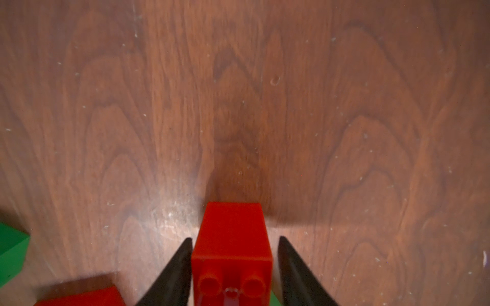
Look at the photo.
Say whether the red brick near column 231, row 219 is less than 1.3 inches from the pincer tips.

Yes

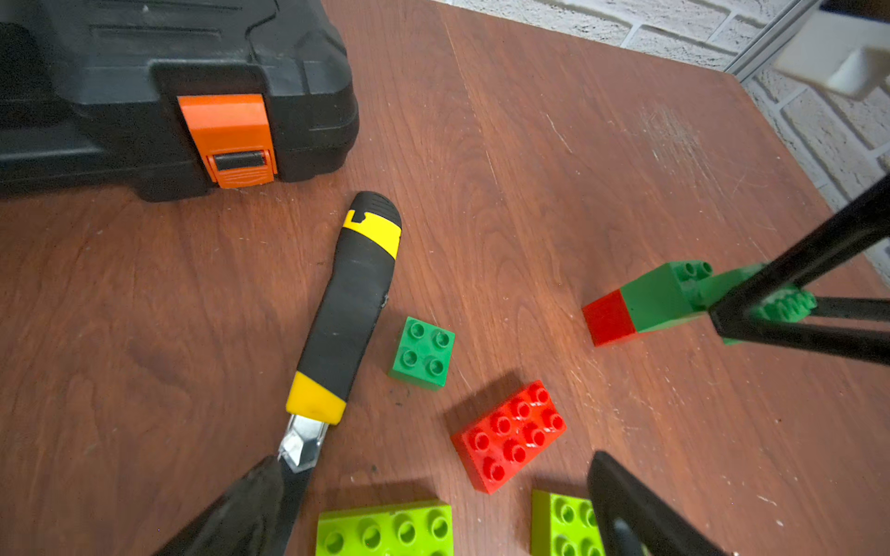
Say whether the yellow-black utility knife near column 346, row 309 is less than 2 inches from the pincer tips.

No

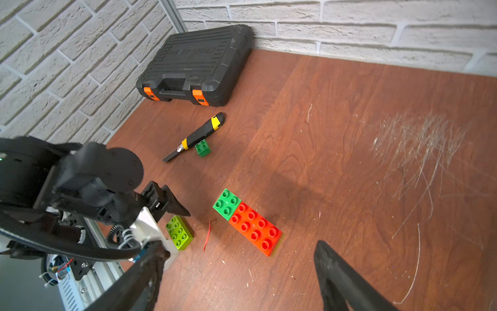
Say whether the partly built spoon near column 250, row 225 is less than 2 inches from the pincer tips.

No

